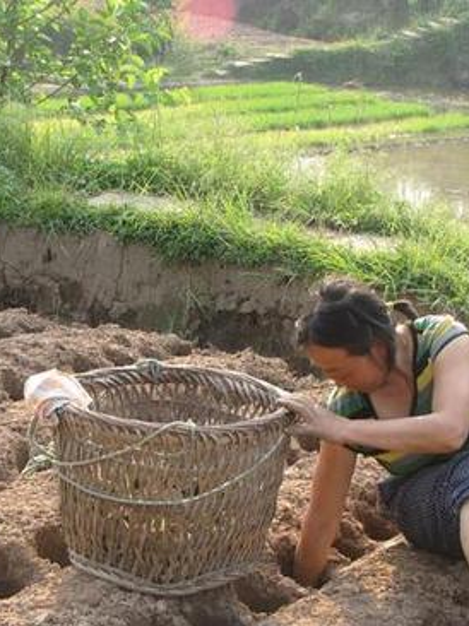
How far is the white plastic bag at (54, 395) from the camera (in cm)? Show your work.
Endpoints: (23, 397), (91, 397)
True size ~ 15.2 cm
Size in pixels = 91 - 23 = 68 px
Focal length ~ 1460 px
Distance = focal length * true size / size in pixels = 1460 * 15.2 / 68 = 326.4 cm
